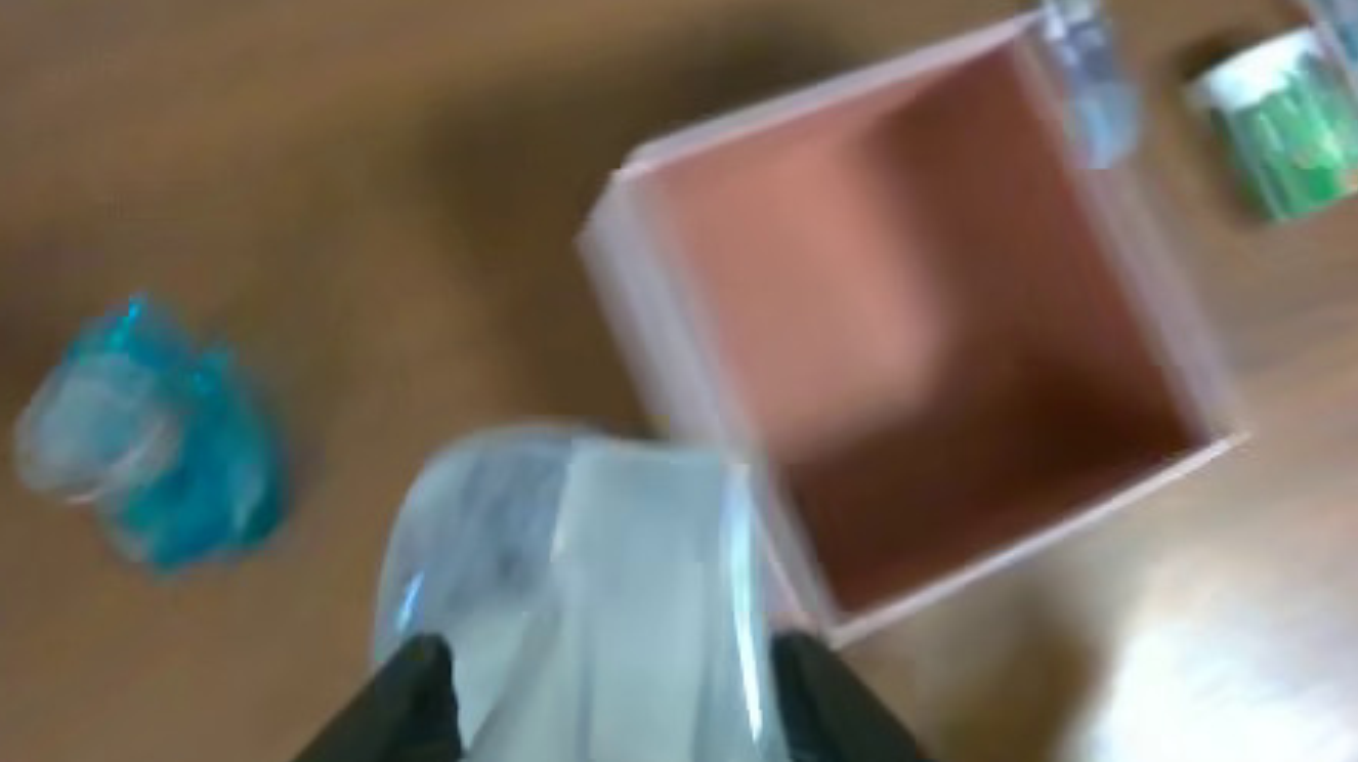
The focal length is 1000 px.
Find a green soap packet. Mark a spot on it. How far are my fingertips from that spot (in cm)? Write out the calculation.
Where the fingertips would meet: at (613, 684), depth: about 9.5 cm
Green soap packet: at (1273, 96), depth: about 51.0 cm
Forward = object depth - fingertip depth = 51.0 - 9.5 = 41.5 cm
Right of the fingertips: about 33.6 cm
Down from the fingertips: about -15.5 cm
Straight-line distance = sqrt(forward^2 + right^2 + down^2) = sqrt(41.5^2 + 33.6^2 + (-15.5)^2) = 55.6 cm
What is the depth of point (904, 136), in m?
0.497
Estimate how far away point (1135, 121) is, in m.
0.526
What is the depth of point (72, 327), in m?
0.418
